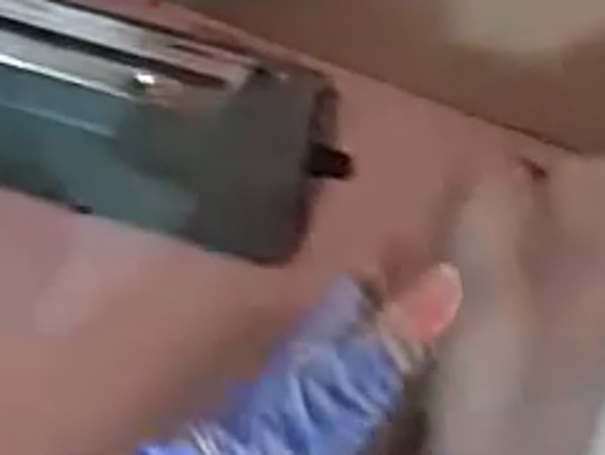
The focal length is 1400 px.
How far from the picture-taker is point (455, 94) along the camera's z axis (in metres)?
0.73

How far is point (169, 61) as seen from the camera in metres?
0.63

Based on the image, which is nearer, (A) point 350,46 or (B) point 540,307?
(B) point 540,307

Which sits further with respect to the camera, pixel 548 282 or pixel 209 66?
pixel 209 66

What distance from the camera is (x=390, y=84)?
2.409 feet

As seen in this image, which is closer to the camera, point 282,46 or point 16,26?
point 16,26

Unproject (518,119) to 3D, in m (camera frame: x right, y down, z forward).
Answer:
(0.112, -0.056, 0.730)

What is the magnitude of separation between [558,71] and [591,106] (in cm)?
2.6

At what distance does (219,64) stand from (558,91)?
0.18 metres

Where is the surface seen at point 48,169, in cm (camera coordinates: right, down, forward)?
(-12.2, -2.8, 66.5)

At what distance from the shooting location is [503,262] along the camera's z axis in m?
0.57

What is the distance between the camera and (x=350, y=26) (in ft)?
2.33

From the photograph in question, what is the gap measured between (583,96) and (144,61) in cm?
22.5

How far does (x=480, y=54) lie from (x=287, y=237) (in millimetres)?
142

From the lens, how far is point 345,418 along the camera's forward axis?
476mm

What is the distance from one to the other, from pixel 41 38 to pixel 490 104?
0.24 meters

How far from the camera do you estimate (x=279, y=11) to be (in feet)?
2.35

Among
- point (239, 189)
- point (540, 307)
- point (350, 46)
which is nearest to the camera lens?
point (540, 307)

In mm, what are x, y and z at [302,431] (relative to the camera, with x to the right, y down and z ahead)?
(0, 69, 481)

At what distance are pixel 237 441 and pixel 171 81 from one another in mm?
207

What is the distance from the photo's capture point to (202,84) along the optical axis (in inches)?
24.91

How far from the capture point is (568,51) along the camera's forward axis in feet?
2.25

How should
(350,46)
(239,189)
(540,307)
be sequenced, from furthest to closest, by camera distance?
1. (350,46)
2. (239,189)
3. (540,307)
